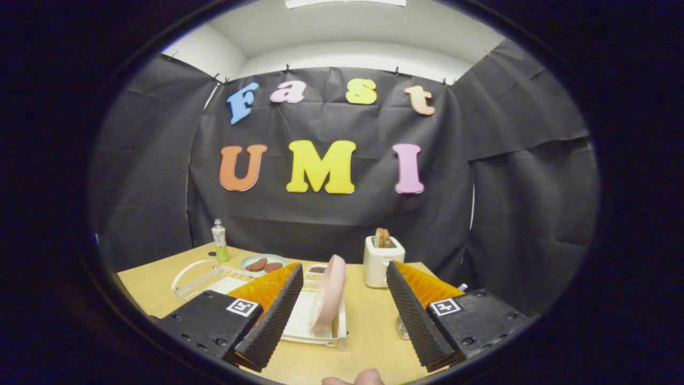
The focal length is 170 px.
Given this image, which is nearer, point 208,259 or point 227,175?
point 208,259

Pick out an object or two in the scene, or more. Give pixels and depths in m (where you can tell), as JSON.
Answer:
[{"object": "plate", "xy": [328, 292]}, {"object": "toaster", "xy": [382, 259], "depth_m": 0.497}, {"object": "person", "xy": [368, 377]}, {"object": "white rack", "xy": [315, 326]}, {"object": "bottle", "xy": [219, 241], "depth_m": 0.522}, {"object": "wire basket", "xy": [206, 280]}]

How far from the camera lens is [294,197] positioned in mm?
818

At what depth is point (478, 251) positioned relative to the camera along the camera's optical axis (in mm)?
694

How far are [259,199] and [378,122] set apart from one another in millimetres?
794

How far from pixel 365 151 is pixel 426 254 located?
0.726 meters

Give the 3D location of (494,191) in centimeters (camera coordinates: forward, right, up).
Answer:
(63.8, 75.7, 2.9)

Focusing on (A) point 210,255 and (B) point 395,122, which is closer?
(A) point 210,255

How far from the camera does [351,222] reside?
2.679 ft

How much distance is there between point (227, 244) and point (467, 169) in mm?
1487

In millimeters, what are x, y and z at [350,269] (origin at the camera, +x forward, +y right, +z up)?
(674, 17, -354)

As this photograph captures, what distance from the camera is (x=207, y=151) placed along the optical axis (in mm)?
741

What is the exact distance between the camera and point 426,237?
0.840 m

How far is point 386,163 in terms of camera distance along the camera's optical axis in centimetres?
84.3

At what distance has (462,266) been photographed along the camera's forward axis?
799 mm

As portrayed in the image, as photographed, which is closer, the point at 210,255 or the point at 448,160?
the point at 210,255

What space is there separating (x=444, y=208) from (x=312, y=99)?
103.1 cm

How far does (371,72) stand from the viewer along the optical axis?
2.829 feet
